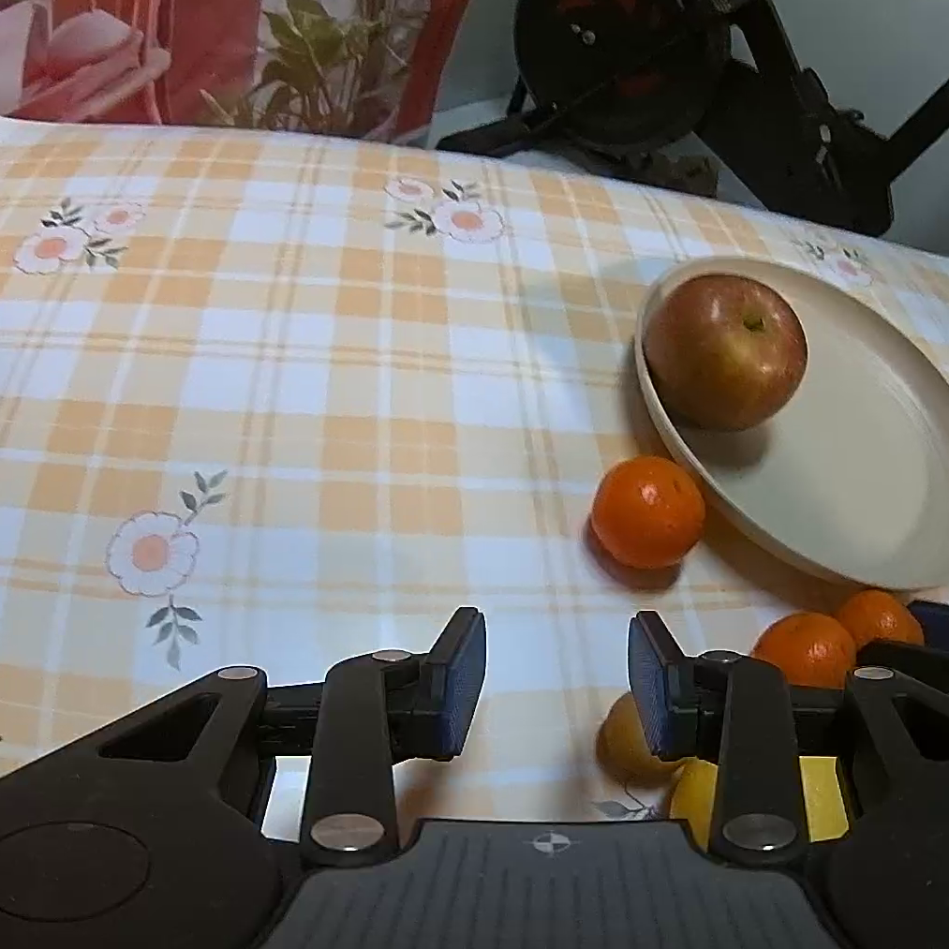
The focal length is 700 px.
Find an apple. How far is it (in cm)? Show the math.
Position in the image: (725, 351)
Edges: (705, 273), (747, 429)
Apparent span = √((747 − 705)² + (429 − 273)²) = 162 px
True span ≈ 6.3 cm
Depth = focal length × true span ÷ apparent span = 700 × 6.3 ÷ 162 = 27.2 cm
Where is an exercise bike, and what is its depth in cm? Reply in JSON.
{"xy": [756, 42], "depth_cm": 104.0}
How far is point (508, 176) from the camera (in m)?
0.393
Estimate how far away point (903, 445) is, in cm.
33.2
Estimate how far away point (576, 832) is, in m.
0.061
